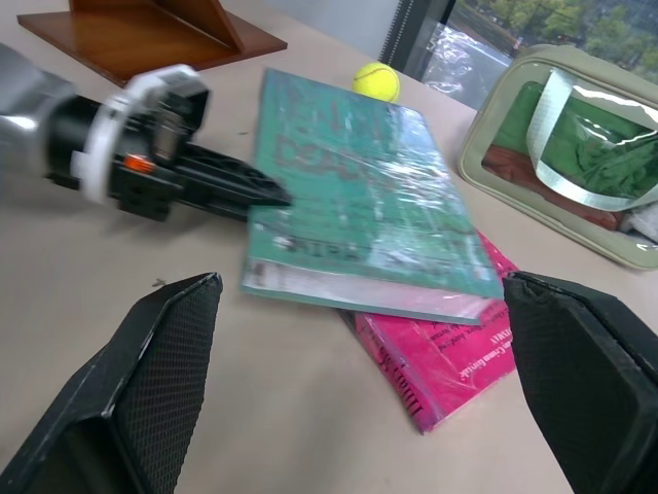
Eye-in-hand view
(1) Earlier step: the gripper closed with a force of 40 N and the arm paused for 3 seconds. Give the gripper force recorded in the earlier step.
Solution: The gripper closed with a force of 40 N.
(2) How far into the scene is the point at (96,167), counting from the camera (mm)?
Solution: 205 millimeters
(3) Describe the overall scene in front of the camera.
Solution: A robot arm with a black gripper reaches in from the left over a pale tabletop. Its fingertips are at the edge of a book that lies partly on top of another one. A ball, a brown wooden object and a clear-topped bag sit farther back, near a window.
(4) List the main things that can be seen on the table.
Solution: There is a green book, a pink book, a yellow tennis ball, a brown wooden object and a bag with a clear panel.
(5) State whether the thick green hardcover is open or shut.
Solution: Shut.
